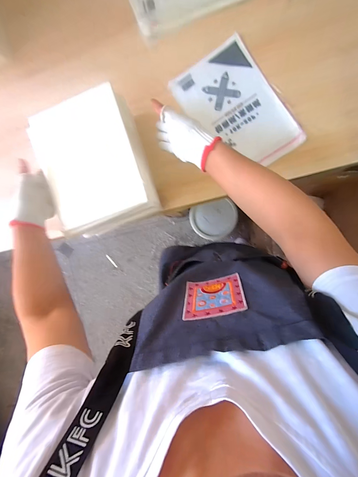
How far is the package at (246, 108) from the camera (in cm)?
53.5
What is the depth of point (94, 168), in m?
0.437
